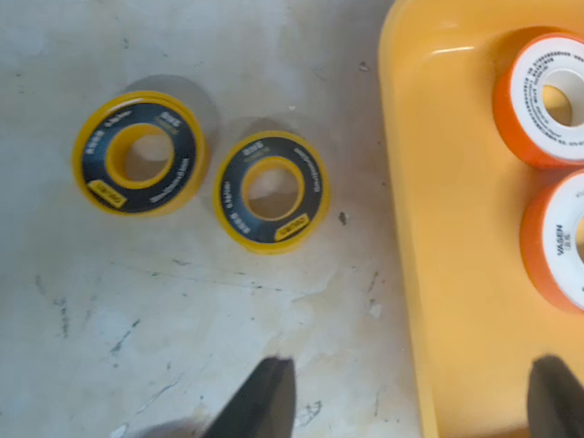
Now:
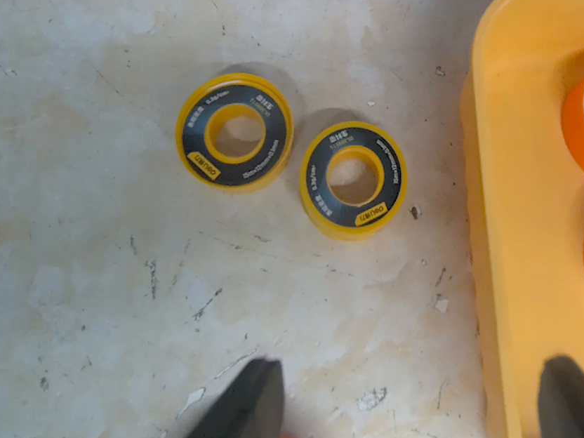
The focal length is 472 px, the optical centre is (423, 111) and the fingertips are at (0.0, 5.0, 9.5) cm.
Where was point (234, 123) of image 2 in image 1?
[141, 144]
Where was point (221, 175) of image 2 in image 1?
[127, 202]
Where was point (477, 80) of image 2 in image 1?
[386, 78]
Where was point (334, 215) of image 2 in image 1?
[252, 232]
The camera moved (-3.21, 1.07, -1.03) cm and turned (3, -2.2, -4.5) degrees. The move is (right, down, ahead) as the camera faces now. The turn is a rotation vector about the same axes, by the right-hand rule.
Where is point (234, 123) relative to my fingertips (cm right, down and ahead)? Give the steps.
Match in image 1: (141, 144)
Lens distortion: small
Corrected for the turn = (141, 144) rotated by (-3, 2.2, 4.5) degrees = (161, 147)
Disparity in x = 161 - 234 = -73 px
Pixels from centre = 161 - 423 = -262 px
Depth = (focal length * move right - pixels from centre * move ahead) / disparity = (472 * (-3.21) - (-262) * (-1.03)) / (-73) = (-1515.12 - 269.86) / (-73) = -1784.98 / (-73) = 24.5 cm
Right of the camera = (x - centre x) * depth / focal length = (234 - 423) * 24.5 / 472 = -9.8 cm
Down from the camera = (y - centre y) * depth / focal length = (123 - 111) * 24.5 / 472 = 0.6 cm
From the fingertips = (right, down, depth) - fingertips = (-9.8, 0.6, 24.5) - (0.0, 5.0, 9.5) = (-9.8, -4.4, 15.0) cm
Between the fingers? no
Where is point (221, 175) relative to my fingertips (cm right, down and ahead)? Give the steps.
Match in image 1: (127, 202)
Lens distortion: small
Corrected for the turn = (127, 202) rotated by (-3, 2.2, 4.5) degrees = (142, 203)
Disparity in x = 142 - 221 = -79 px
Pixels from centre = 142 - 423 = -281 px
Depth = (focal length * move right - pixels from centre * move ahead) / disparity = (472 * (-3.21) - (-281) * (-1.03)) / (-79) = (-1515.12 - 289.43) / (-79) = -1804.55 / (-79) = 22.8 cm
Right of the camera ≈ -9.8 cm
Down from the camera ≈ 2.9 cm
From the fingertips = (right, down, depth) - fingertips = (-9.8, 2.9, 22.8) - (0.0, 5.0, 9.5) = (-9.8, -2.1, 13.3) cm
Between the fingers? no
